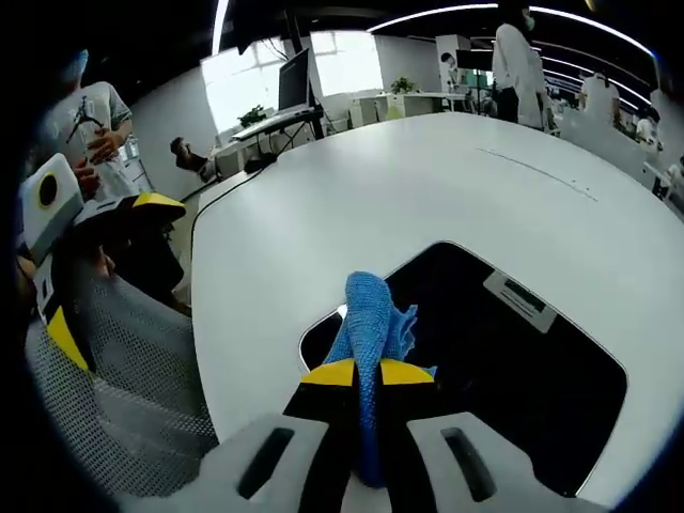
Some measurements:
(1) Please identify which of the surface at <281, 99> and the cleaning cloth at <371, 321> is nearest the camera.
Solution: The cleaning cloth at <371, 321> is in front.
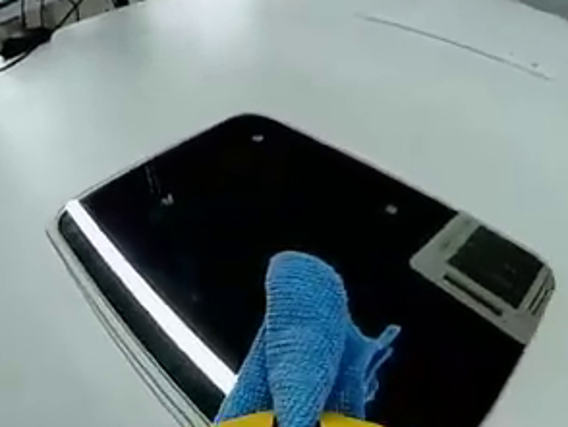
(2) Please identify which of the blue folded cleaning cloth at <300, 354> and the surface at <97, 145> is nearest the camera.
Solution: The blue folded cleaning cloth at <300, 354> is in front.
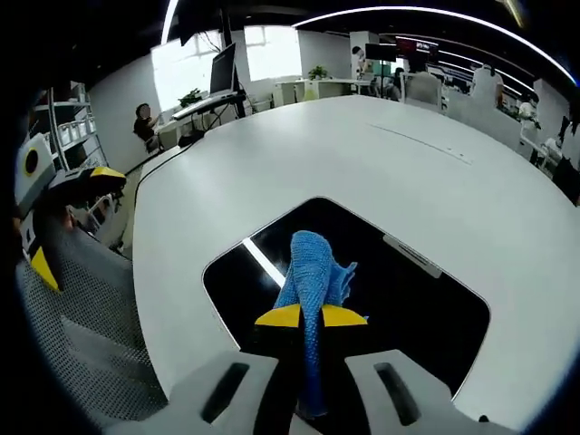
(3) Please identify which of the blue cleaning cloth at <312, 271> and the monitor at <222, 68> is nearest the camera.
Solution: The blue cleaning cloth is in front.
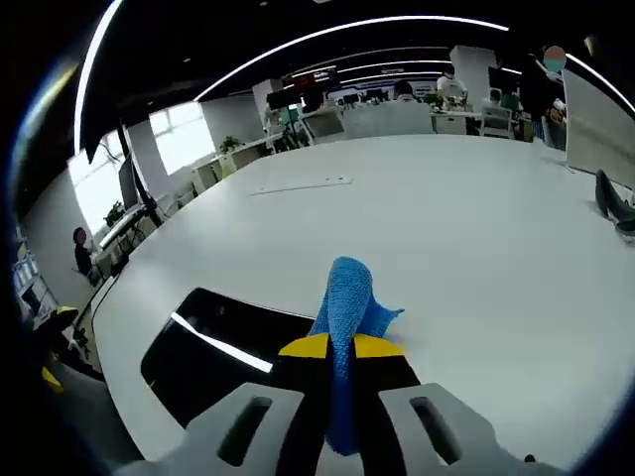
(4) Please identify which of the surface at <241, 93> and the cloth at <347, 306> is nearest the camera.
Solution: The cloth at <347, 306> is in front.
